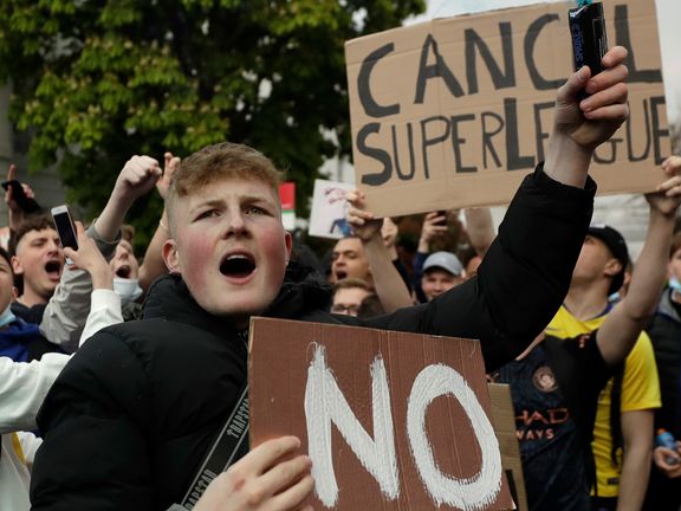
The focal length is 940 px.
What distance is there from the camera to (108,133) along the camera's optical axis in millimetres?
16548

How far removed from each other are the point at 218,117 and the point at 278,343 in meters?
14.8

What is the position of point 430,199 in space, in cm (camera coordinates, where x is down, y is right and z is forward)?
(-23, 36, 378)

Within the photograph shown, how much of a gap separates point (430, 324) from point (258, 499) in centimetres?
74

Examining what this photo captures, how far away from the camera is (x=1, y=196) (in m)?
20.6

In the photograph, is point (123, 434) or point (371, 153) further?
point (371, 153)

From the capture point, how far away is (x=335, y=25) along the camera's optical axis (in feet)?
52.9

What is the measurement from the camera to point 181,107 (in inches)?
631

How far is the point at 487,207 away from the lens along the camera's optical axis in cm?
379

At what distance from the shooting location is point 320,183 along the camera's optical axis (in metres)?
7.29

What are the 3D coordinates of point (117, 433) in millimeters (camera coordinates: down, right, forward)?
(302, -379, 1610)

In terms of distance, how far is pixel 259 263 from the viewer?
75.0 inches

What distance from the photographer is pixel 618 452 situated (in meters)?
3.87

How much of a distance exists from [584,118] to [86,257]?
178 cm

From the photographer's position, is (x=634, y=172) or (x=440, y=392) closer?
(x=440, y=392)

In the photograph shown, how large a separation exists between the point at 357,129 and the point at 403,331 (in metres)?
2.05

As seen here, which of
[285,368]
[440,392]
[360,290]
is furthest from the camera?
[360,290]

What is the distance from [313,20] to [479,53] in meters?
12.5

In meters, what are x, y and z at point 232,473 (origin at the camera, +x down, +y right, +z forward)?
(0.33, -0.16, 1.44)

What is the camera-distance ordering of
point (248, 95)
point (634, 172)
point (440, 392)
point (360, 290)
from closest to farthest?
point (440, 392), point (634, 172), point (360, 290), point (248, 95)

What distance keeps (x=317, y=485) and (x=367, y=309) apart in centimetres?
331

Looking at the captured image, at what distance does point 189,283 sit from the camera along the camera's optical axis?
1.91 m

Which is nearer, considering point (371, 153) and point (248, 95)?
point (371, 153)
